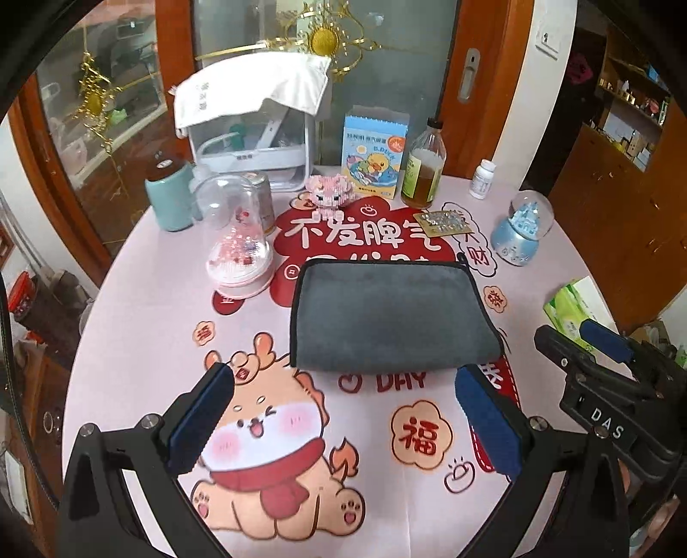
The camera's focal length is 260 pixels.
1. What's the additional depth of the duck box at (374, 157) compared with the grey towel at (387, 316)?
11.1 centimeters.
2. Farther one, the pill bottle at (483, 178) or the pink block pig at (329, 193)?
The pill bottle.
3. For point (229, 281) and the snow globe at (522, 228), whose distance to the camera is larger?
The snow globe at (522, 228).
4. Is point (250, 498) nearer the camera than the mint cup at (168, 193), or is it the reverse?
Point (250, 498).
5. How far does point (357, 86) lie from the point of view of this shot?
49.3 centimeters.
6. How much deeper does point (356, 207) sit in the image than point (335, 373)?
20.0 centimeters.
